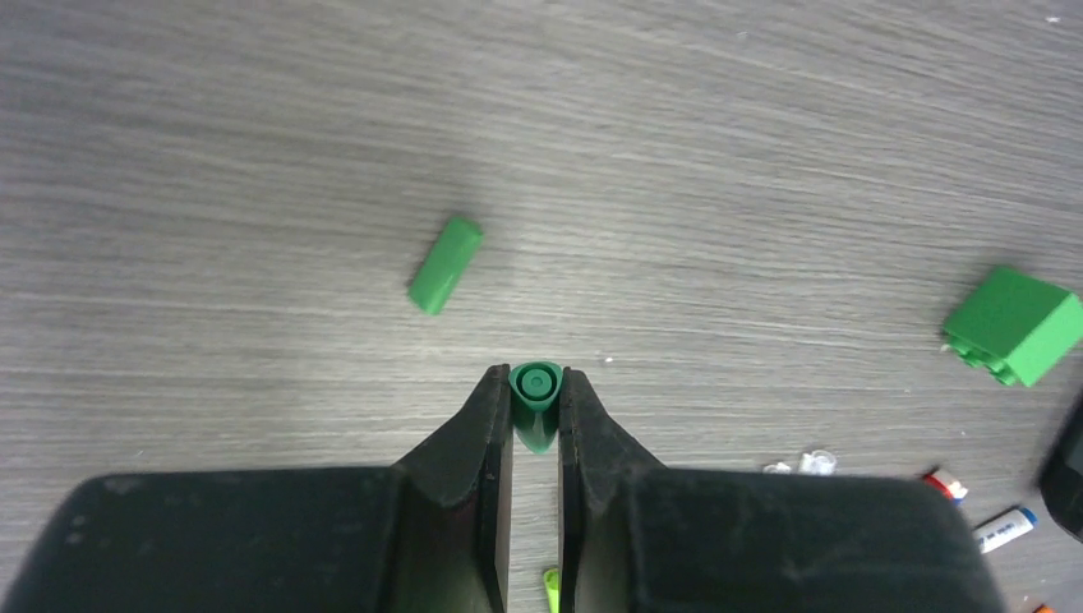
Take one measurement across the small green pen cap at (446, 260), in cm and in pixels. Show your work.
Real span ≈ 3.1 cm
Endpoints: (420, 307), (470, 221)
Apparent span = √((470 − 420)² + (307 − 221)²) = 99 px
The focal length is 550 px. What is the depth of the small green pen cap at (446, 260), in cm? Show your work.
Depth = focal length × real span / apparent span = 550 × 3.1 / 99 = 17.2 cm
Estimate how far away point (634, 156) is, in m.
0.183
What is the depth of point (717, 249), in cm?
20.9
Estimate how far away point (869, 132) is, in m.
0.204
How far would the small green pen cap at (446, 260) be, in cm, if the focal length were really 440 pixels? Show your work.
Depth = focal length × real span / apparent span = 440 × 3.1 / 99 = 13.8 cm
